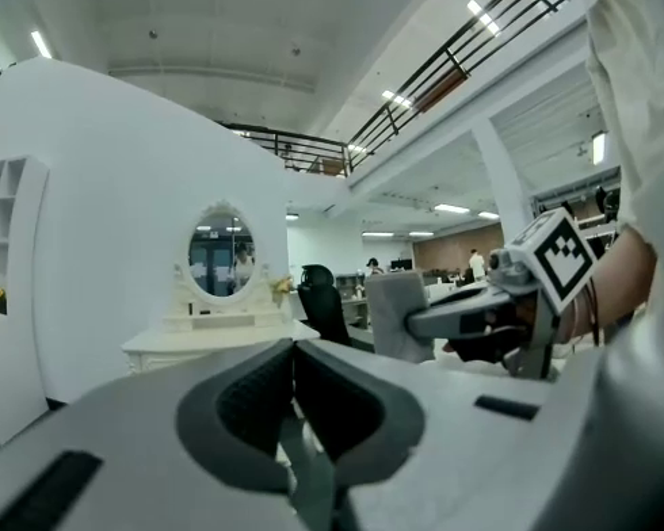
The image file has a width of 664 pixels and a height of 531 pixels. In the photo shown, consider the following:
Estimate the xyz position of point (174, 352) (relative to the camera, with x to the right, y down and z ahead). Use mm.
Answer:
(-674, 414, 718)

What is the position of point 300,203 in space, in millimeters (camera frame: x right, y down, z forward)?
(-614, -1218, 3861)

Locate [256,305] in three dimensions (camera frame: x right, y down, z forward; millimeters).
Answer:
(-493, 277, 1299)

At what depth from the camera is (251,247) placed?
1352 millimetres

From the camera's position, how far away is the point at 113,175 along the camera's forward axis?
0.835 metres

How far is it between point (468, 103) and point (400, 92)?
140.4 centimetres

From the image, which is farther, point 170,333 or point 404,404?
point 170,333

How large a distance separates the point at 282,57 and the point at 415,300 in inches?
213.48

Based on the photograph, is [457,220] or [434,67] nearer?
[434,67]

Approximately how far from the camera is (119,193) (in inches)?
34.28

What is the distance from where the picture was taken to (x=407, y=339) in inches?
9.00

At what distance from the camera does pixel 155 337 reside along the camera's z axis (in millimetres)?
816

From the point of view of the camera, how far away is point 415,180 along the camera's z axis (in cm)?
336.6

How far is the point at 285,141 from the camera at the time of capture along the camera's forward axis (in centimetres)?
321.2

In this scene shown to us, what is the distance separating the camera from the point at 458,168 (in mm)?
2972

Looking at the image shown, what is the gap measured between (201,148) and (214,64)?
13.557ft

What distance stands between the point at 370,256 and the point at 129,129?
5.203 metres

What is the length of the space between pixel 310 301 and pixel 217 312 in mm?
629

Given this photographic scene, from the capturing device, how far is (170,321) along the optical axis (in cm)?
94.0

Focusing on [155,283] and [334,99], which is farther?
[334,99]

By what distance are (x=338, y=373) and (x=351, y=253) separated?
500.3cm

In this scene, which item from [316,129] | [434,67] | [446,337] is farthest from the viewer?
[316,129]

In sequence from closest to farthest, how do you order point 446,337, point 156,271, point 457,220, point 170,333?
point 446,337 < point 170,333 < point 156,271 < point 457,220
